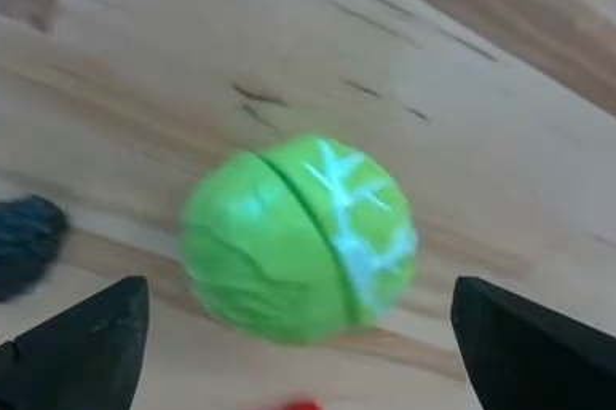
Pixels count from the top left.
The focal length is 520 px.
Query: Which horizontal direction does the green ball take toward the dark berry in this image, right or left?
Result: Left
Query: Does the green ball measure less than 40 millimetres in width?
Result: No
